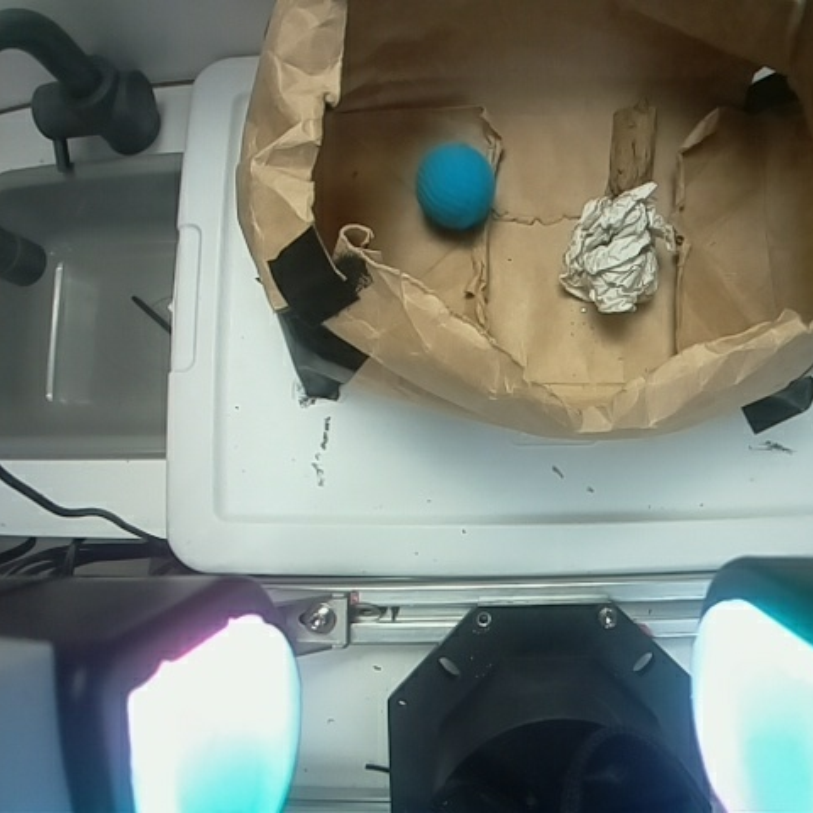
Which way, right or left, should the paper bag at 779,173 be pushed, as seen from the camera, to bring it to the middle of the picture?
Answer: Left.
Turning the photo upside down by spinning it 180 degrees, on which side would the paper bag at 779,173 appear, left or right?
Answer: Left.
